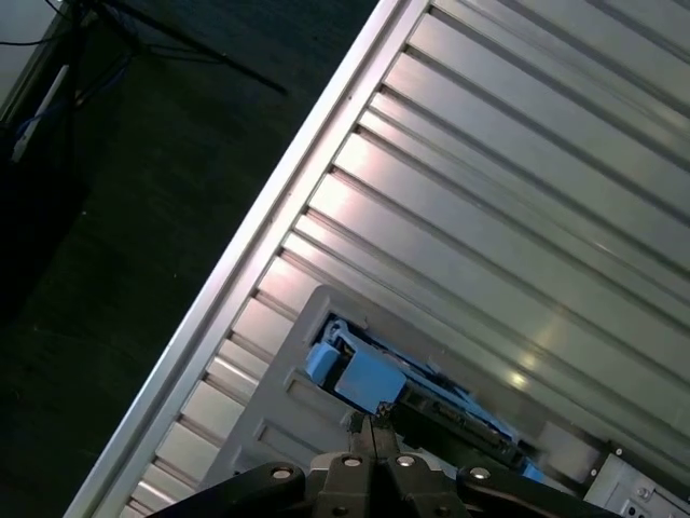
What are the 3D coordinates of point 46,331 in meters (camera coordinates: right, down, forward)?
(-0.808, 0.184, 1.142)

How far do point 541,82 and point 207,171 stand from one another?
38.38 inches

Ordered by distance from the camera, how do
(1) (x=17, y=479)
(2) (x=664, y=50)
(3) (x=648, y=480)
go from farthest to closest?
(1) (x=17, y=479)
(2) (x=664, y=50)
(3) (x=648, y=480)

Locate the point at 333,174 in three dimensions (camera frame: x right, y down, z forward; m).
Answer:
(-0.010, -0.075, 0.357)

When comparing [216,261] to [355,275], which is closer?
[355,275]

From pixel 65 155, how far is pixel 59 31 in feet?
0.976

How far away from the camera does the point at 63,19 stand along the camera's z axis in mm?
1021

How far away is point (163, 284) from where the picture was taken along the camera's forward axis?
45.33 inches

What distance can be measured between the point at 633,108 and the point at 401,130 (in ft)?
0.642

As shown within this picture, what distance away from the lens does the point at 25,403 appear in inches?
44.86

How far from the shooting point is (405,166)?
1.157ft

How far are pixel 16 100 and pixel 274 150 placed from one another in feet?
2.069

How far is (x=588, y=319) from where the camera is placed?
352 millimetres

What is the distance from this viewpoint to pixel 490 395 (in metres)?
0.346

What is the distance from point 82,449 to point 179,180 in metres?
0.775

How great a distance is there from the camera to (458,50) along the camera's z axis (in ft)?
1.162

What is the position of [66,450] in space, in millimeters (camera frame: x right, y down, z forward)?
(-757, 507, 1144)

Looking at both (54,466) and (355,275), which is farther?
(54,466)

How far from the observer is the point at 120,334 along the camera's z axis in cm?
114.9

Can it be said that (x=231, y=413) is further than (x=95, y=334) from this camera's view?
No

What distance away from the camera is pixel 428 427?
19.5 centimetres

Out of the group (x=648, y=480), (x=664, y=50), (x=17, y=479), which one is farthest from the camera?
(x=17, y=479)

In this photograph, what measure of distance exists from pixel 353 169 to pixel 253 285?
12.5 cm
